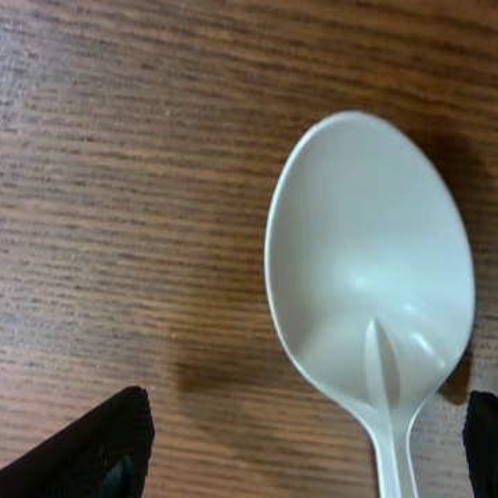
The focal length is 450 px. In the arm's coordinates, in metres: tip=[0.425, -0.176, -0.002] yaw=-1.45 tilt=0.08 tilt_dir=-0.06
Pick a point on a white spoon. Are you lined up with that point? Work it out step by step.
White spoon: pixel (368, 253)
Where the gripper would land: (305, 388)
Offset right in the image ≈ 0.011 m
Offset up in the image ≈ 0.036 m
Image right, in the arm's axes = (cos(yaw), sin(yaw)) = (cos(-1.45), sin(-1.45)) = (0.121, -0.993)
Image up, in the arm's axes = (-sin(yaw), cos(yaw)) = (0.993, 0.121)
Move = offset right · image right + offset up · image up = 0.011 · (0.121, -0.993) + 0.036 · (0.993, 0.121) = (0.037, -0.007) m
Goal = tip + move = (0.425, -0.176) + (0.037, -0.007) = (0.462, -0.183) m
Length of the move = √(0.037² + (-0.007)²) = 0.038 m
Lined up (within 0.02 m)? 0.038 ≥ 0.02, so no
